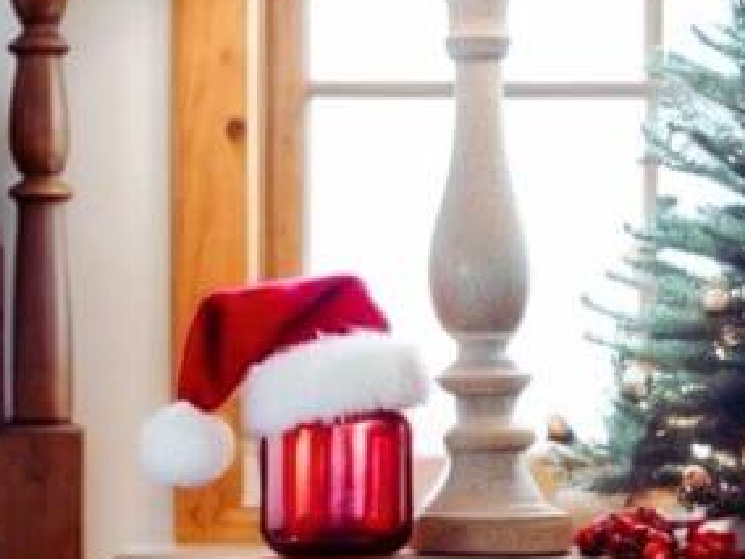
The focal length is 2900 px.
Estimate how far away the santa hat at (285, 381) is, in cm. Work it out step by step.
Edges: (141, 455), (426, 362)
Physical span ≈ 25.2 cm
Span in the image = √((426 - 141)² + (455 - 362)²) = 300 px
Depth = focal length · physical span / span in the image = 2900 · 25.2 / 300 = 243.6 cm
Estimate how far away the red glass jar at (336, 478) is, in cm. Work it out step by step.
Edges: (259, 487), (414, 487)
Physical span ≈ 12.6 cm
Span in the image = 414 - 259 = 155 px
Depth = focal length · physical span / span in the image = 2900 · 12.6 / 155 = 235.7 cm
